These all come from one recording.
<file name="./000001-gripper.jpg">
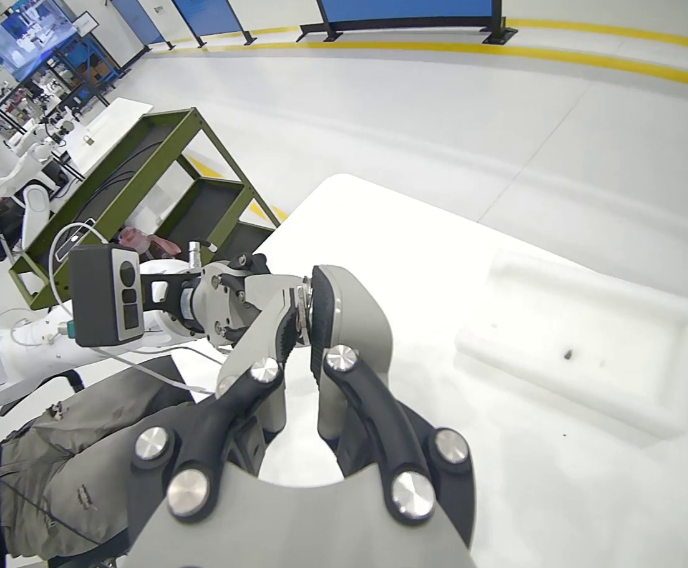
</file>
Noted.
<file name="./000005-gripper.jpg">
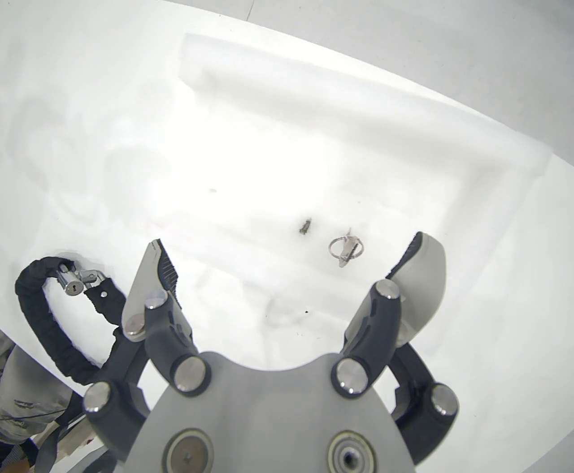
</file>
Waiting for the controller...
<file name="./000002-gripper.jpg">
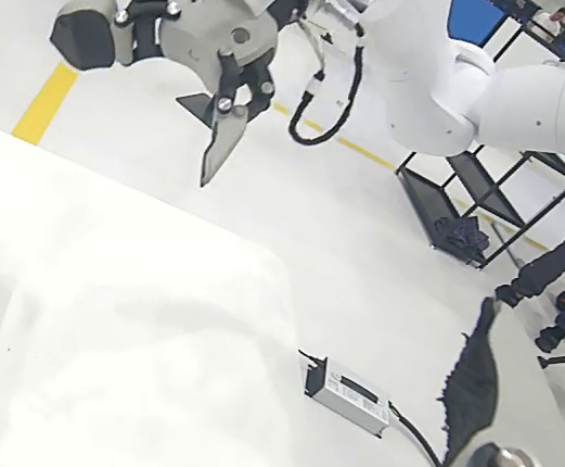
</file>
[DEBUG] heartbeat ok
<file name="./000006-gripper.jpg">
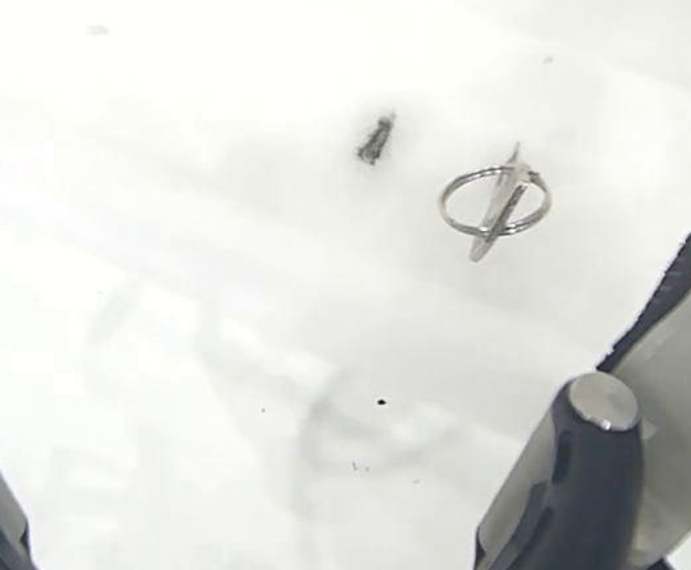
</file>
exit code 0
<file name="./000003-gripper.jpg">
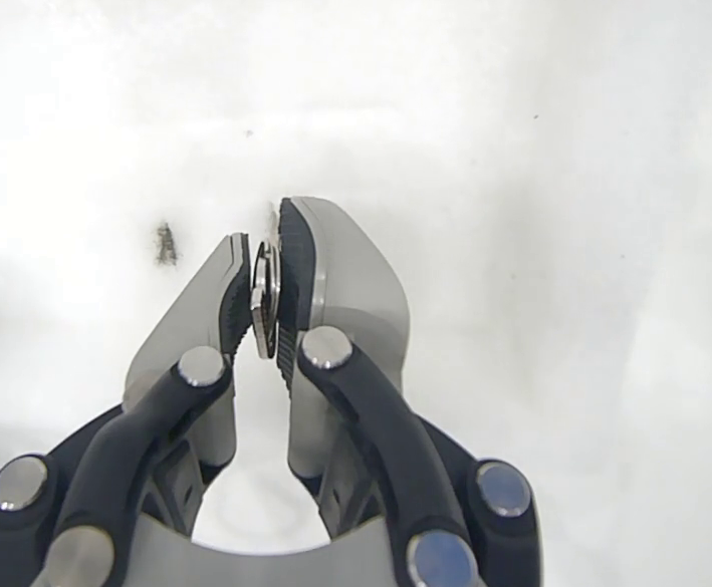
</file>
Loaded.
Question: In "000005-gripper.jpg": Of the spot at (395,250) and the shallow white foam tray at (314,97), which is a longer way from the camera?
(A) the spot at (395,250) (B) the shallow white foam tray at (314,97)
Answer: A

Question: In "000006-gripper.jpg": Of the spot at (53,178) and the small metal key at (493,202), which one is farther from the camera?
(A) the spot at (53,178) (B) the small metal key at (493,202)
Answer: A

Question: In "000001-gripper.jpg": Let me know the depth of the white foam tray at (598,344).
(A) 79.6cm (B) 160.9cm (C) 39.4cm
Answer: C

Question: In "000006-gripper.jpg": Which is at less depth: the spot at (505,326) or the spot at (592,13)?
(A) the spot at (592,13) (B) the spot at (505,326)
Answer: A

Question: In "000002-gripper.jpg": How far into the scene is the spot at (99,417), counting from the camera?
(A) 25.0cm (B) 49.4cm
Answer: B

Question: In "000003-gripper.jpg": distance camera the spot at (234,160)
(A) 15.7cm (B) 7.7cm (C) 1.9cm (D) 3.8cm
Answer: A

